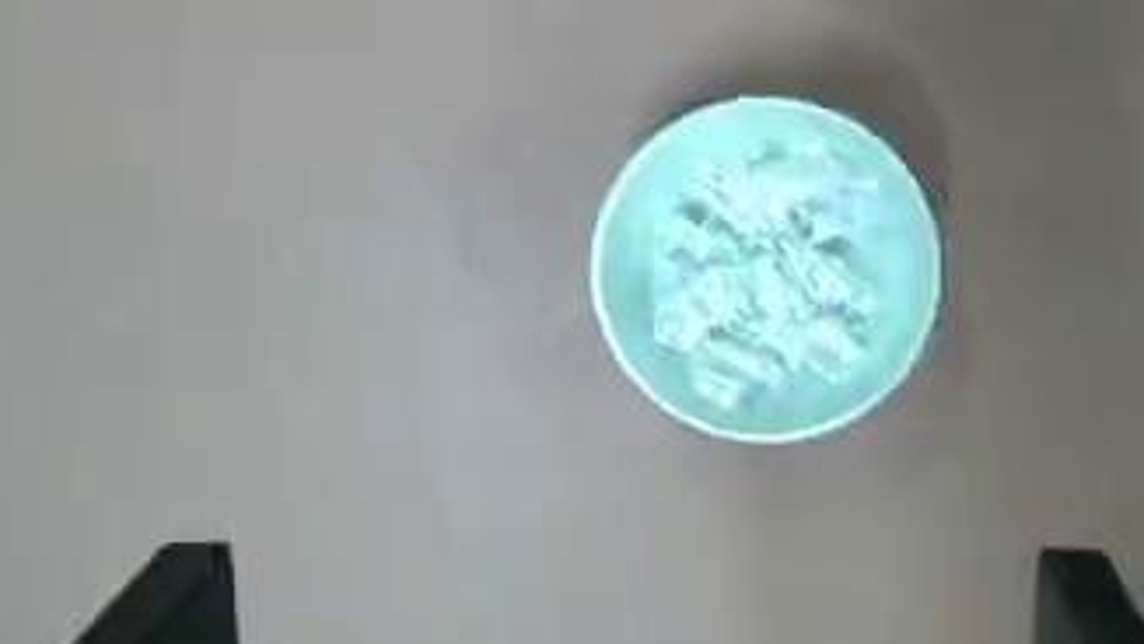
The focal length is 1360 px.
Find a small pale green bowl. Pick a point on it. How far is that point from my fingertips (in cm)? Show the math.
Where the fingertips would meet: pixel (644, 568), depth ≈ 15.6 cm
Small pale green bowl: pixel (900, 250), depth ≈ 55.0 cm
Forward = object depth − fingertip depth = 55.0 − 15.6 = 39.4 cm
Right of the fingertips ≈ 8.3 cm
Down from the fingertips ≈ -0.1 cm
Straight-line distance = √(forward² + right² + down²) = √(39.4² + 8.3² + (-0.1)²) = 40.3 cm
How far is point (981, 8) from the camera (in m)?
0.569
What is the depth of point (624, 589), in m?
0.591
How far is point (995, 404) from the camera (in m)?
0.582
